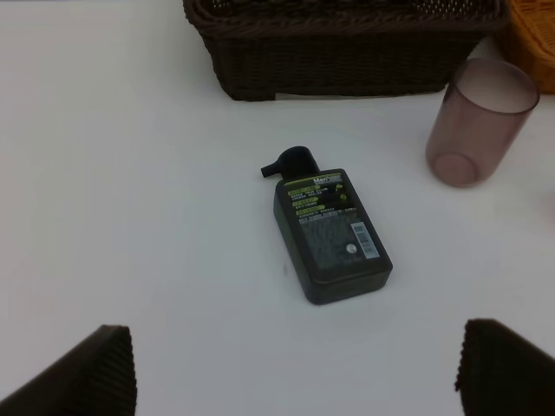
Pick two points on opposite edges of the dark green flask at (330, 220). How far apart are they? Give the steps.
True span ≈ 6.7 cm
Edge pixels: (284, 239), (363, 207)
Span in pixels = √((363 - 284)² + (239 - 207)²) = 85 px
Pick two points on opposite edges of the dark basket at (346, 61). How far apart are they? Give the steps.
True span ≈ 24.6 cm
Edge pixels: (207, 50), (472, 50)
Span in pixels = 472 - 207 = 265 px
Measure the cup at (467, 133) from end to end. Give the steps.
True span ≈ 11.2 cm
Edge pixels: (439, 179), (512, 64)
Span in pixels = √((512 - 439)² + (179 - 64)²) = 136 px
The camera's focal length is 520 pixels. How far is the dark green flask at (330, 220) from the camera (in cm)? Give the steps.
Distance = focal length · true span / span in pixels = 520 · 6.7 / 85 = 41.0 cm
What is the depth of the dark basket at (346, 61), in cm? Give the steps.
Distance = focal length · true span / span in pixels = 520 · 24.6 / 265 = 48.3 cm
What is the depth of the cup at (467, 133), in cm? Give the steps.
Distance = focal length · true span / span in pixels = 520 · 11.2 / 136 = 42.8 cm
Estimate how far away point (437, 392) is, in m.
0.365
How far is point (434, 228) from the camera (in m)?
0.453
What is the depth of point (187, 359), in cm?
36.8
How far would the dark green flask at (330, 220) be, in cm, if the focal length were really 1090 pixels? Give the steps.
Distance = focal length · true span / span in pixels = 1090 · 6.7 / 85 = 85.9 cm
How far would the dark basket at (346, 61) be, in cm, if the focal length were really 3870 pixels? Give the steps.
Distance = focal length · true span / span in pixels = 3870 · 24.6 / 265 = 359.3 cm
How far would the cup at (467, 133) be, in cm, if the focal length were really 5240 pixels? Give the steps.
Distance = focal length · true span / span in pixels = 5240 · 11.2 / 136 = 431.5 cm
